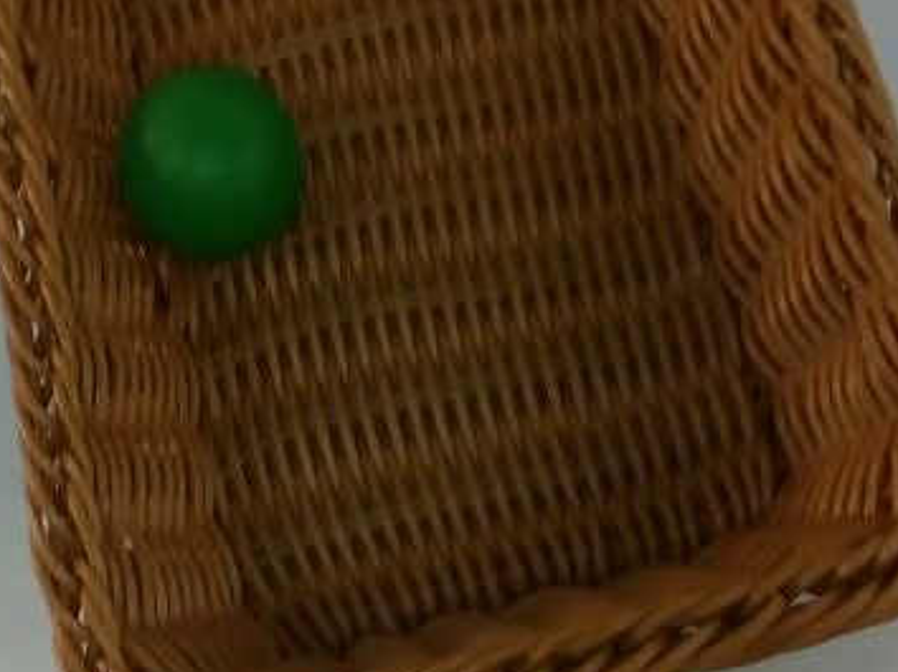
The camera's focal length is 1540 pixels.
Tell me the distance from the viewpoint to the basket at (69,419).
316mm.
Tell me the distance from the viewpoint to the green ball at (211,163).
346mm.
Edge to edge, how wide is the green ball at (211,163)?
43mm.
